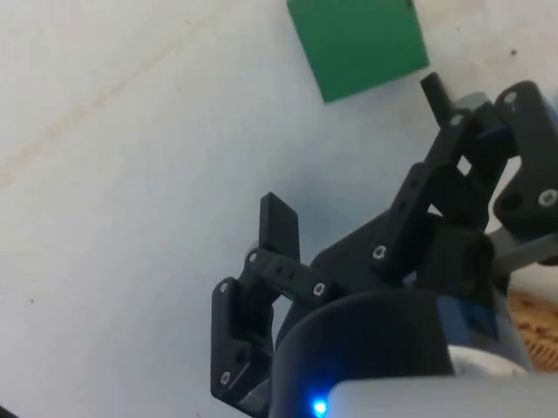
Who's farther from the camera here, the spot at <316, 199> or the spot at <156, 305>? Reply in plain English.
Answer: My answer is the spot at <156, 305>.
How far away from the viewer does the spot at <201, 358> sit? Reply in plain English.
Answer: It's roughly 45.3 cm from the lens.
Figure out whether the spot at <544, 297> or the spot at <90, 35> is nearer the camera. Reply in plain English.
Answer: Going with the spot at <90, 35>.
distance from camera to the spot at <432, 123>? Reply in plain English.
Answer: About 30.2 cm.
